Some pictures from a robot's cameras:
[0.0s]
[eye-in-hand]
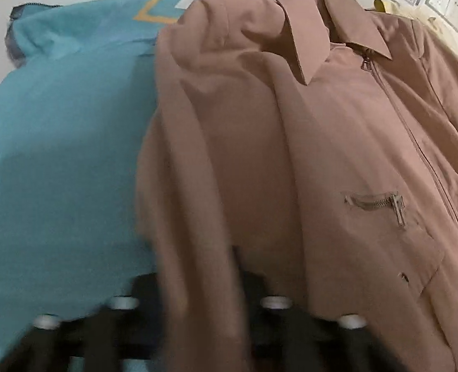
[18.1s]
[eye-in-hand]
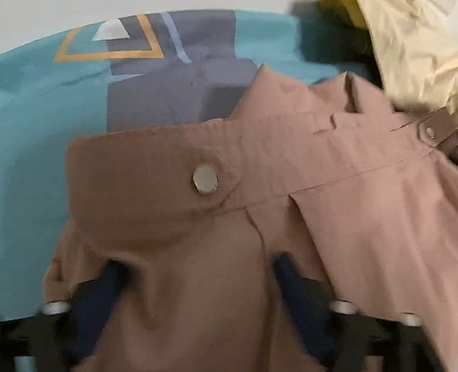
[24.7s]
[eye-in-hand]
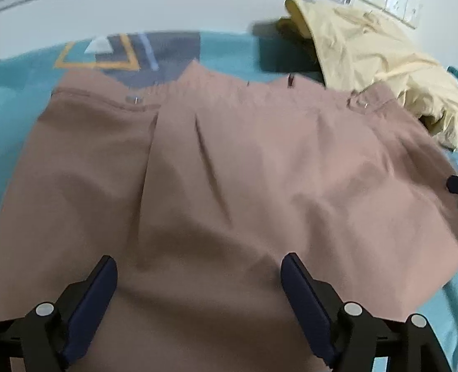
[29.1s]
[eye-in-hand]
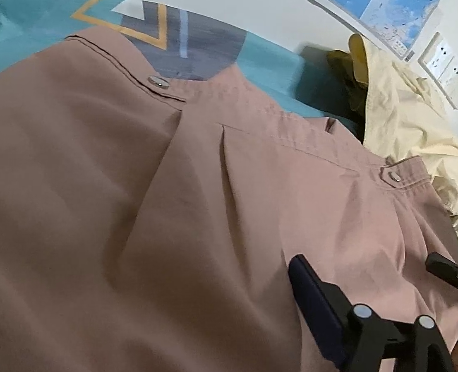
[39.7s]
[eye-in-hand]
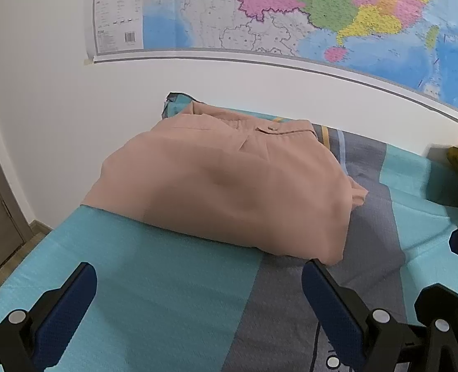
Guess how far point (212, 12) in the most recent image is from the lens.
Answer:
approximately 0.374 meters
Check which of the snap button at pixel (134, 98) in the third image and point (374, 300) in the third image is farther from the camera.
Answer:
the snap button at pixel (134, 98) in the third image
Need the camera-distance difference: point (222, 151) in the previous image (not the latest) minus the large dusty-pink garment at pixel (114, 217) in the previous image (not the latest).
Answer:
approximately 0.049 meters
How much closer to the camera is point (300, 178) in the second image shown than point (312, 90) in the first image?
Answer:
0.091 meters
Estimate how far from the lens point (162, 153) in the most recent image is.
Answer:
approximately 0.334 meters
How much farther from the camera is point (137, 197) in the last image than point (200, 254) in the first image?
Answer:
0.172 meters
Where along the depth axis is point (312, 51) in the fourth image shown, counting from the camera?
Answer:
approximately 0.356 meters
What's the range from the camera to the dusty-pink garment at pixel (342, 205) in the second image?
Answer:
approximately 0.129 meters
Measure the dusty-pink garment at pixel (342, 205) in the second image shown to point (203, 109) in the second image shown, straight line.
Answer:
approximately 0.147 meters
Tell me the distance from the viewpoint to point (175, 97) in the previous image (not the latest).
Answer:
approximately 0.158 meters
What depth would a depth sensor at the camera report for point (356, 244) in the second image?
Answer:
approximately 0.120 meters
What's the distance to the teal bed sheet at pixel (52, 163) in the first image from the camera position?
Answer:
approximately 0.152 meters
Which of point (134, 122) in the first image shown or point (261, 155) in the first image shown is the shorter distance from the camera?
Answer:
point (261, 155) in the first image shown
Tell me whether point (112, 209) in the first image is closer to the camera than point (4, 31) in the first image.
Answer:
yes
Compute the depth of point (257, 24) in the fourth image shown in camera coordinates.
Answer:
approximately 0.317 meters
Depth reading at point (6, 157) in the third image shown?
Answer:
approximately 0.177 meters
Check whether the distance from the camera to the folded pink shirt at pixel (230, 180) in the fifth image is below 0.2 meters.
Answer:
no
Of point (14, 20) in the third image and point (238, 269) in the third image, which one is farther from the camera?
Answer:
point (14, 20) in the third image
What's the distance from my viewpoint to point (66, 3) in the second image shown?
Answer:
approximately 0.206 meters
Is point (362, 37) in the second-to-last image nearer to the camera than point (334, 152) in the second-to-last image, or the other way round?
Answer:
point (334, 152) in the second-to-last image
